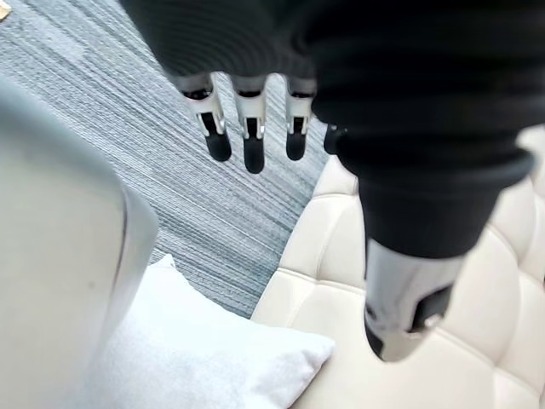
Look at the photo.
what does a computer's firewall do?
it filters network traffic to block unwanted connections.
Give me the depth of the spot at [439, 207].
5.9 cm.
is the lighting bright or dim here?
bright, a bit washed out
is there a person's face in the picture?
no, there isn't
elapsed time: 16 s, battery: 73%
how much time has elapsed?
16 seconds have elapsed.
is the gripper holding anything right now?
no, it doesn't look like it's holding anything.
